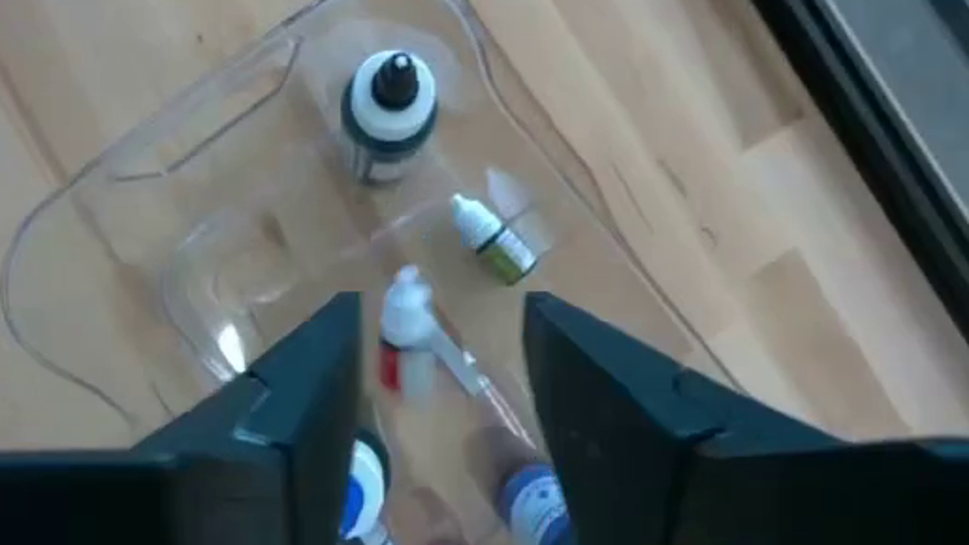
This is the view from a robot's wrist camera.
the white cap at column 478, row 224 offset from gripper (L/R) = Right by 0.026 m
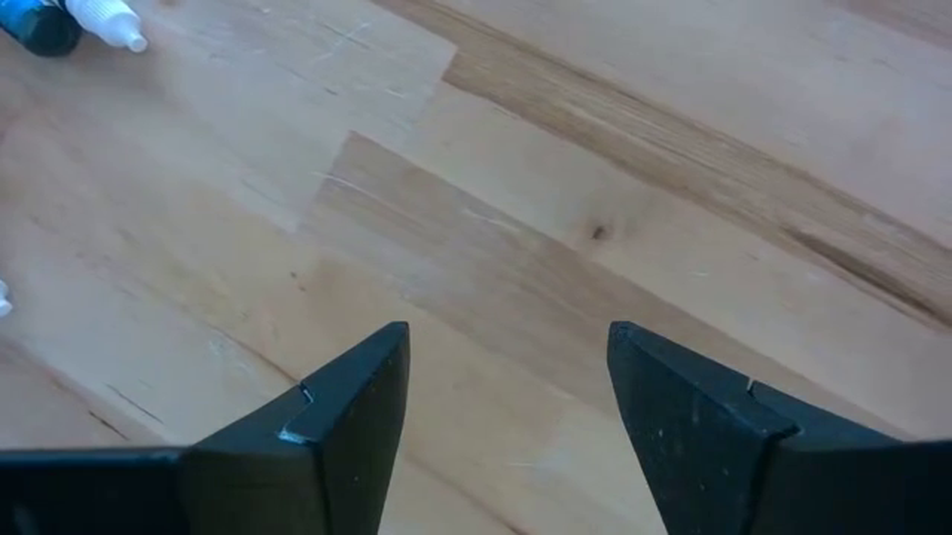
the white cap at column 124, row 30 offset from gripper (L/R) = Left by 0.134 m
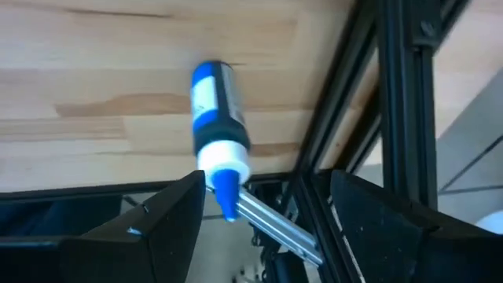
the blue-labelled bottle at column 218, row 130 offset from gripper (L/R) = Left by 0.028 m
